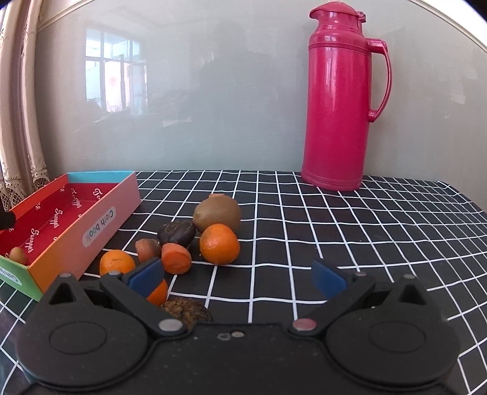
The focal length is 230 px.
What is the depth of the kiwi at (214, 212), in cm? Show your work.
Real span ≈ 5.6 cm
Endpoints: (193, 213), (241, 212)
Span in the image = sqrt((241 - 193)^2 + (213 - 212)^2) = 48 px
Depth = focal length * real span / span in the image = 230 * 5.6 / 48 = 26.8 cm
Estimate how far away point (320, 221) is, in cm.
30.9
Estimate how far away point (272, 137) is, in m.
0.494
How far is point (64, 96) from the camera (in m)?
0.463
